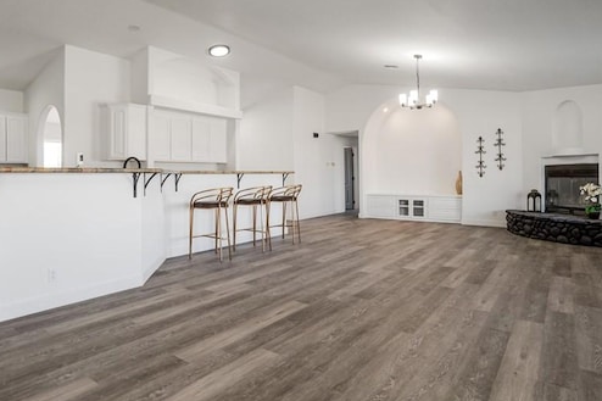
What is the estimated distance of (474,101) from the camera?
27.5 ft

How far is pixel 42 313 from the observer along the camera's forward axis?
117 inches

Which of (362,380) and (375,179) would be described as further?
(375,179)

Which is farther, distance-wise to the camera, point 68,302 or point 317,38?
point 317,38

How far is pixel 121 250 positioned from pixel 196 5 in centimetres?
317

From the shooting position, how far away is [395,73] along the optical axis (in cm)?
761

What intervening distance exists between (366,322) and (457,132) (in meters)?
7.63

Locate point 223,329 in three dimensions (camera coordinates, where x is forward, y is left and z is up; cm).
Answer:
(272, 54, -90)

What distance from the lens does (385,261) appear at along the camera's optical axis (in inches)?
195

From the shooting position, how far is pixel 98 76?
634 centimetres

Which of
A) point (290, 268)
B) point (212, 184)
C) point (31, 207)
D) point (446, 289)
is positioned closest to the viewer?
point (31, 207)

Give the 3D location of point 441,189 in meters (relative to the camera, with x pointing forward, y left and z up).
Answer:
(9.62, -3.31, 0.25)

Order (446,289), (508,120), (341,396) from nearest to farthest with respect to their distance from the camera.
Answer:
(341,396) < (446,289) < (508,120)

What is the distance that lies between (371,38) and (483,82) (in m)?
3.05

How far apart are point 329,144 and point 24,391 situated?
9.28 meters

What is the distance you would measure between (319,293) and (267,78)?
243 inches

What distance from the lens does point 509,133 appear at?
26.4 ft

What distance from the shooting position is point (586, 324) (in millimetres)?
2904

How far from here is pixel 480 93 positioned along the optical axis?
27.2 feet

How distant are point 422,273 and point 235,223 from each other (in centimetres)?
271

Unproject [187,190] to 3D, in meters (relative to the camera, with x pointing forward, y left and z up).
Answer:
(5.31, 1.54, 0.13)

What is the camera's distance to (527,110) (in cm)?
787

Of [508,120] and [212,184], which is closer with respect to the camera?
[212,184]
